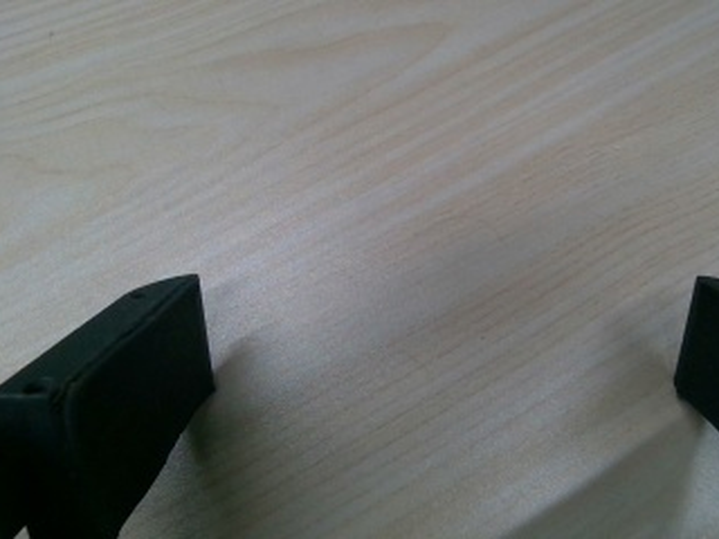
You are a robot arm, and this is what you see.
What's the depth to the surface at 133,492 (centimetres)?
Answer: The camera is 6.6 cm from the surface at 133,492.
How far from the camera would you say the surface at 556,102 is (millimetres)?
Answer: 127 mm.
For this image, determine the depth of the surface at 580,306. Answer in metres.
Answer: It's 0.102 m away.
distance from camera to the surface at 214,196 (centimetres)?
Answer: 12.2 cm from the camera.
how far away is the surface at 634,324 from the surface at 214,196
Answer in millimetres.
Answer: The distance is about 101 mm.
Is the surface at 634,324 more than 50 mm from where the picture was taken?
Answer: yes
